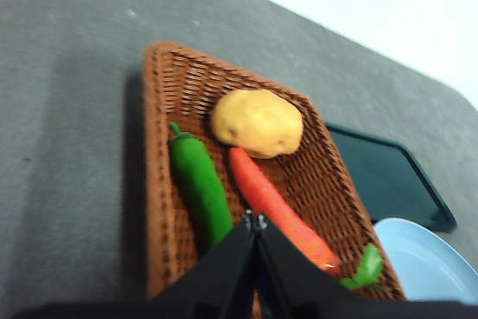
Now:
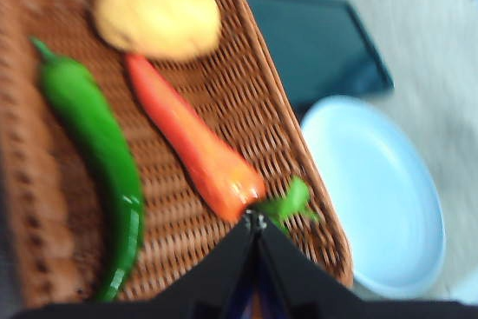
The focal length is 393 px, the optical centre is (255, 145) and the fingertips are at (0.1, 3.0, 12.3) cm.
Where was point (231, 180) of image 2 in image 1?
[309, 251]
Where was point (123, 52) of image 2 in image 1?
[228, 145]
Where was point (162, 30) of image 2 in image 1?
[261, 128]
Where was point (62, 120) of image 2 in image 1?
[180, 181]
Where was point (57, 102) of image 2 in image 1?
[181, 162]
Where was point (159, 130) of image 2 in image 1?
[248, 206]
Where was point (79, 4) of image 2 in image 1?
[200, 113]
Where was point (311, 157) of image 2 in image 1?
[380, 244]
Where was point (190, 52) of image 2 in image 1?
[278, 152]
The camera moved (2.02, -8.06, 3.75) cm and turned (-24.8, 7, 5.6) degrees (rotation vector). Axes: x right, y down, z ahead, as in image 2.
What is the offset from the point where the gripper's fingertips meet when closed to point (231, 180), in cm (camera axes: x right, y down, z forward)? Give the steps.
Match in image 1: (309, 251)
Lens distortion: small
Corrected for the turn = (309, 251) rotated by (24.8, -7, -5.6) degrees = (261, 74)
Parallax in y = 74 − 180 = -106 px
Pixels from centre = 74 − 145 = -71 px
Depth = (focal length × move down − pixels from centre × move ahead) / parallax = (393 × (-8.06) − (-71) × 3.75) / (-106) = (-3167.58 − (-266.25)) / (-106) = -2901.33 / (-106) = 27.4 cm
Right of the camera = (x − centre x) × depth / focal length = (231 − 255) × 27.4 / 393 = -1.7 cm
Down from the camera = (y − centre y) × depth / focal length = (180 − 145) × 27.4 / 393 = 2.4 cm
From the fingertips = (right, down, depth) − fingertips = (-1.7, 2.4, 27.4) − (0.1, 3.0, 12.3) = (-1.8, -0.6, 15.1) cm
Between the fingers? no
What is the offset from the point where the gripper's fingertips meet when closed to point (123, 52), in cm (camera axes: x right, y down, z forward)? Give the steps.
Match in image 1: (228, 145)
Lens distortion: small
Corrected for the turn = (228, 145) rotated by (24.8, -7, -5.6) degrees = (164, -32)
Parallax in y = -32 − 52 = -84 px
Pixels from centre = -32 − 145 = -177 px
Depth = (focal length × move down − pixels from centre × move ahead) / parallax = (393 × (-8.06) − (-177) × 3.75) / (-84) = (-3167.58 − (-663.75)) / (-84) = -2503.83 / (-84) = 29.8 cm
Right of the camera = (x − centre x) × depth / focal length = (123 − 255) × 29.8 / 393 = -10.0 cm
Down from the camera = (y − centre y) × depth / focal length = (52 − 145) × 29.8 / 393 = -7.1 cm
From the fingertips = (right, down, depth) − fingertips = (-10.0, -7.1, 29.8) − (0.1, 3.0, 12.3) = (-10.1, -10.1, 17.5) cm
Between the fingers? no
